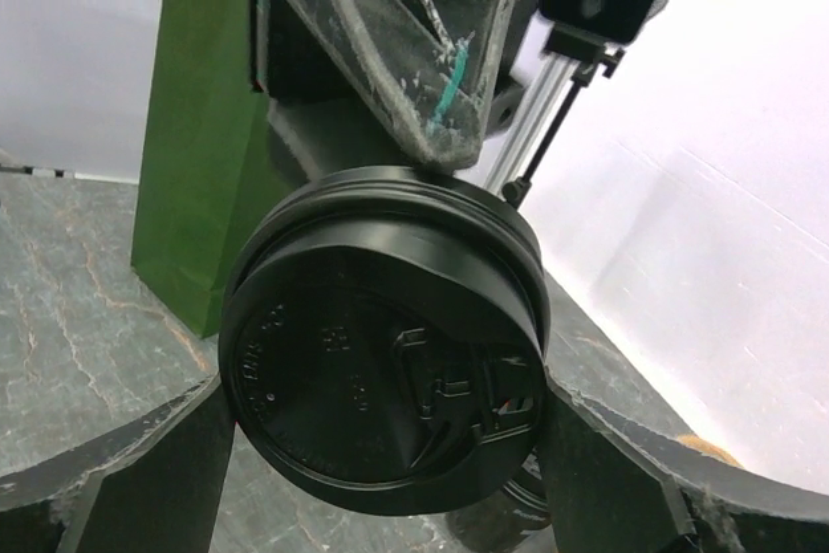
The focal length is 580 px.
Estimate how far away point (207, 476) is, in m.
0.121
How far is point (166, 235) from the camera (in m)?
0.482
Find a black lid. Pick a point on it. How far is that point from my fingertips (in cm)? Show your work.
Where the fingertips would meet: at (382, 385), depth: about 15.0 cm
Black lid: at (385, 332), depth: about 11.7 cm
Ahead = object depth - fingertip depth = 11.7 - 15.0 = -3.3 cm
Right of the fingertips: about 0.1 cm
Down from the fingertips: about -1.4 cm
Distance = sqrt(ahead^2 + right^2 + down^2) = sqrt((-3.3)^2 + 0.1^2 + (-1.4)^2) = 3.6 cm
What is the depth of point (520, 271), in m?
0.120
